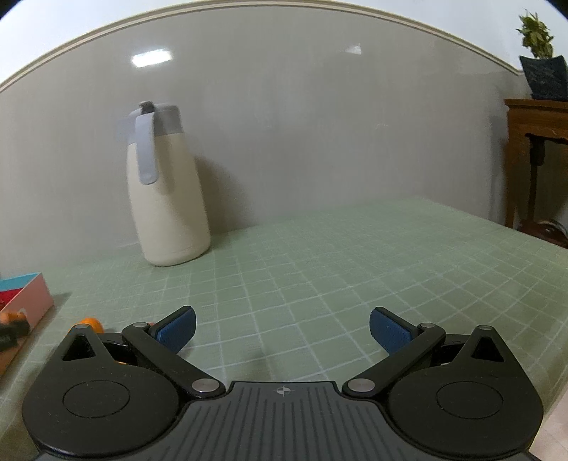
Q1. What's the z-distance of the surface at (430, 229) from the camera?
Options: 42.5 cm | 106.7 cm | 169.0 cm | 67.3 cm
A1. 42.5 cm

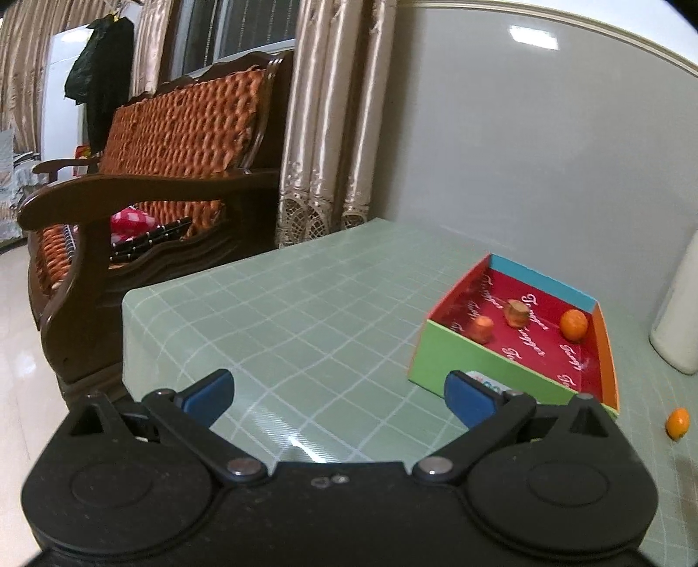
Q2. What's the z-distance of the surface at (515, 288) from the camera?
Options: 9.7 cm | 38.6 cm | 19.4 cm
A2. 38.6 cm

